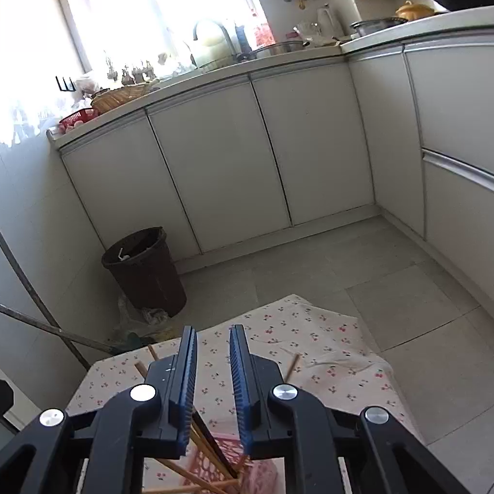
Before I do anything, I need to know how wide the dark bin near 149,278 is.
I'd put it at 211 mm.
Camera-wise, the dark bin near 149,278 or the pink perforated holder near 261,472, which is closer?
The pink perforated holder is nearer.
